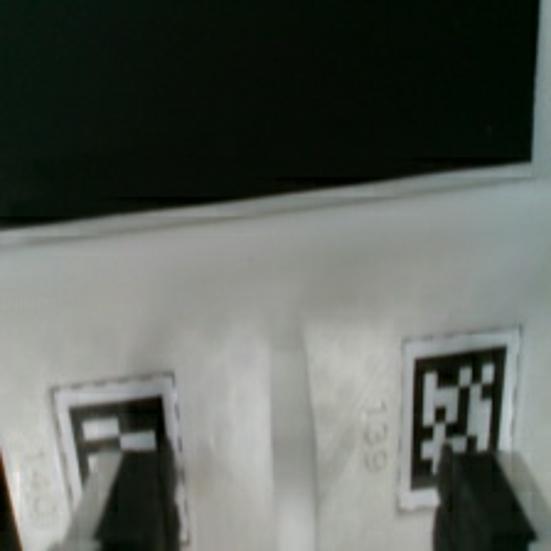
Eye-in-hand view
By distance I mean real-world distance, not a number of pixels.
pixel (495, 153) ↔ pixel (131, 412) distance - 8.4 cm.
pixel (134, 185) camera range - 8.5 cm.
viewer distance to pixel (495, 153) - 8.6 cm.
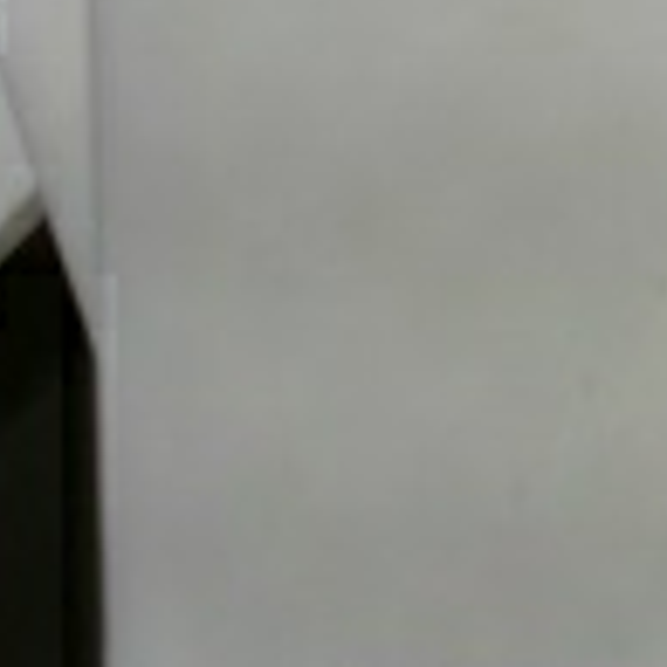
pixel (92, 601) ↔ pixel (340, 546) distance - 19.7 cm.
pixel (92, 601) camera range - 25.9 cm.
viewer distance to pixel (278, 168) - 6.8 cm.
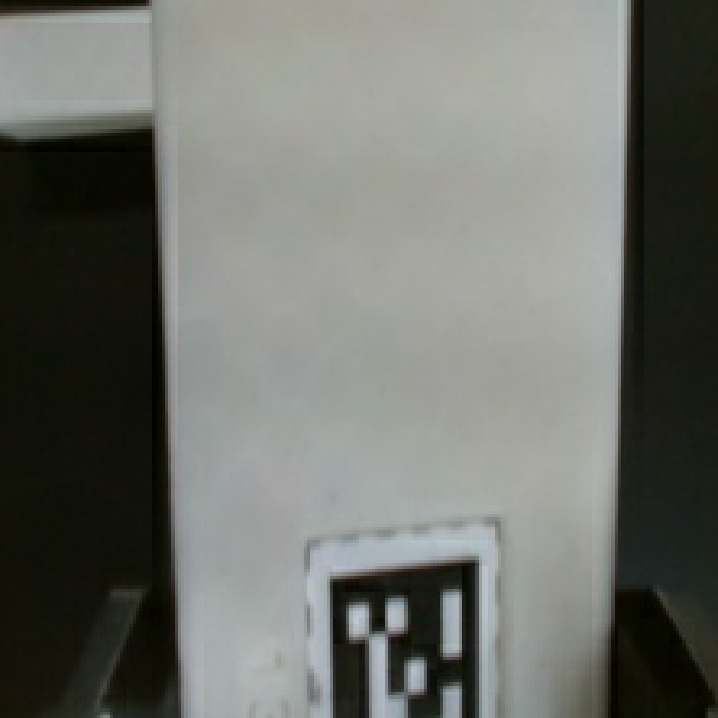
pixel (56, 237) ↔ pixel (63, 651) distance - 10.1 cm.
pixel (680, 402) camera range - 24.9 cm.
viewer distance to pixel (147, 441) - 22.1 cm.
